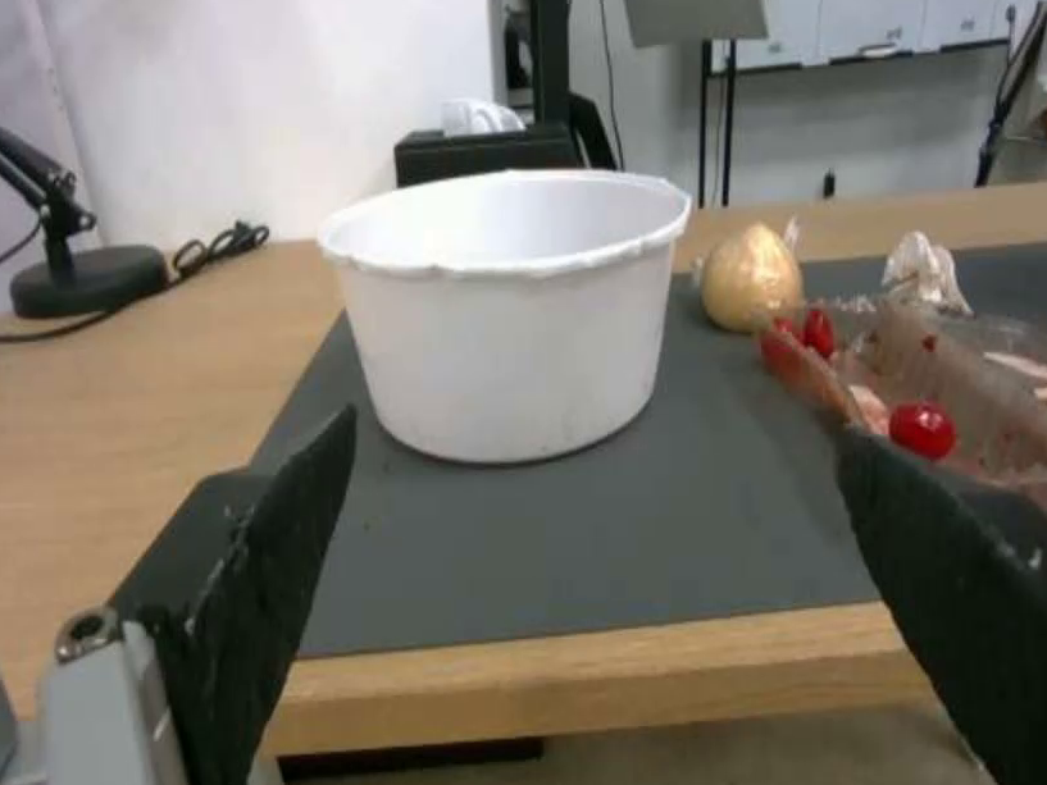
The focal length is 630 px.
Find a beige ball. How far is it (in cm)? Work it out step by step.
Position in the image: (752, 275)
Edge pixels: (703, 303), (795, 257)
Size in pixels = sqrt((795 - 703)**2 + (303 - 257)**2) = 103 px
True size ~ 7.3 cm
Depth = focal length * true size / size in pixels = 630 * 7.3 / 103 = 44.7 cm
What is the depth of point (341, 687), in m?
0.24
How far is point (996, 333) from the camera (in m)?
0.43
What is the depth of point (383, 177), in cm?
85.5
